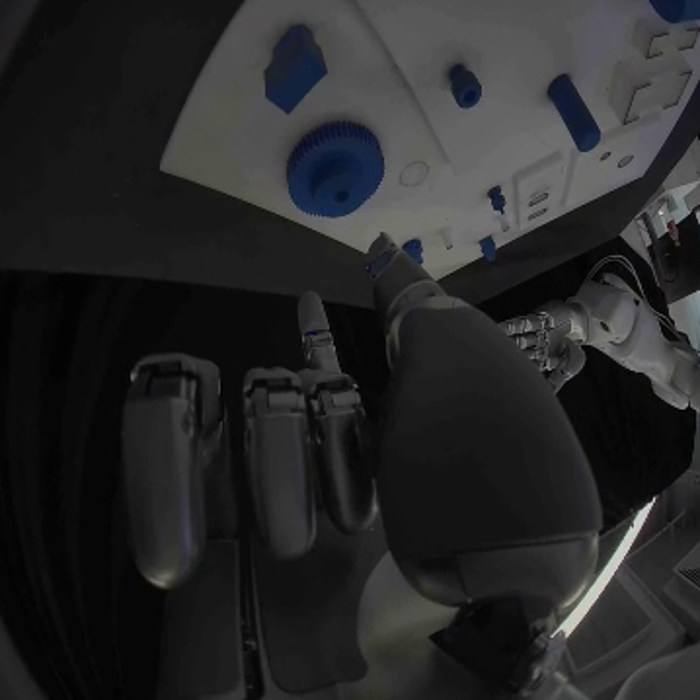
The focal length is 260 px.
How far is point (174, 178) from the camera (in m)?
0.111
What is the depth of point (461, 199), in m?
0.229
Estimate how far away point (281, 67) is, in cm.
7.3
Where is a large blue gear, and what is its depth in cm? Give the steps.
Position in the image: (340, 166)
Endpoints: (298, 206), (371, 133)
Size in pixels = √((371 − 298)² + (206 − 133)²) = 103 px
Physical size ≈ 5.8 cm
Distance from the camera = focal length × physical size / size in pixels = 260 × 5.8 / 103 = 14.6 cm
